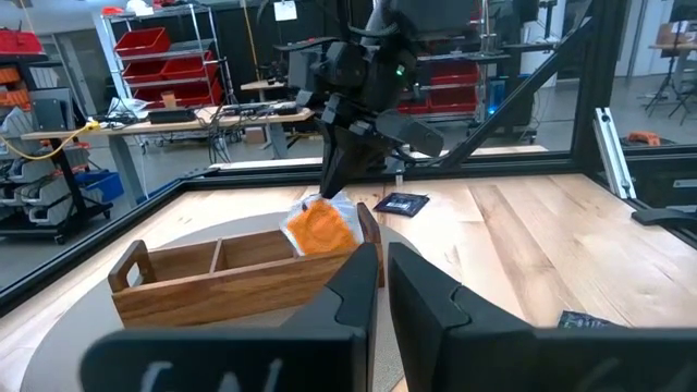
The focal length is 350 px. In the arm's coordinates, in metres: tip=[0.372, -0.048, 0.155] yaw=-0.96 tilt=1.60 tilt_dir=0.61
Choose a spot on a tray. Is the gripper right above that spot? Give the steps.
Tray: at (218, 277)
Spot straight below the gripper: below the picture
Gap right in the picture ~ -0.135 m
Gap up in the picture ~ 0.175 m
Picture right, in the arm's axes = (cos(yaw), sin(yaw)) = (cos(-0.96), sin(-0.96)) = (0.574, -0.819)
Picture up, in the arm's axes = (-sin(yaw), cos(yaw)) = (0.819, 0.574)
Move = gap right * picture right + gap up * picture up = -0.135 * (0.574, -0.819) + 0.175 * (0.819, 0.574) = (0.066, 0.211) m
New position = tip + move = (0.372, -0.048) + (0.066, 0.211) = (0.438, 0.163) m
Distance to move = sqrt(0.066**2 + 0.211**2) = 0.221 m
Lined up (within 0.02 m)? 0.221 >= 0.02, so no
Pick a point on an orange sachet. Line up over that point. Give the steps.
Orange sachet: at (319, 228)
Spot straight below the gripper: below the picture
Gap right in the picture ~ -0.049 m
Gap up in the picture ~ 0.232 m
Picture right, in the arm's axes = (cos(yaw), sin(yaw)) = (cos(-0.96), sin(-0.96)) = (0.574, -0.819)
Picture up, in the arm's axes = (-sin(yaw), cos(yaw)) = (0.819, 0.574)
Move = gap right * picture right + gap up * picture up = -0.049 * (0.574, -0.819) + 0.232 * (0.819, 0.574) = (0.162, 0.173) m
New position = tip + move = (0.372, -0.048) + (0.162, 0.173) = (0.534, 0.125) m
Distance to move = sqrt(0.162**2 + 0.173**2) = 0.237 m
Lined up to begin with (within 0.02 m)? 0.237 >= 0.02, so no
